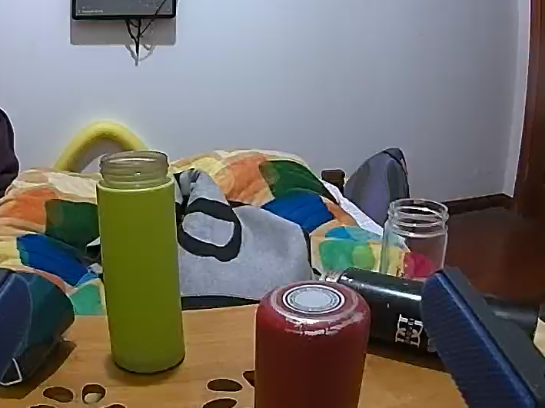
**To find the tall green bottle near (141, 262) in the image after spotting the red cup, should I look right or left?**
Left.

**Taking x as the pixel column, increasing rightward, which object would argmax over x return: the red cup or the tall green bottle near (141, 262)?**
The red cup.

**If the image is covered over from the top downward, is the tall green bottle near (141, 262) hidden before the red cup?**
Yes.

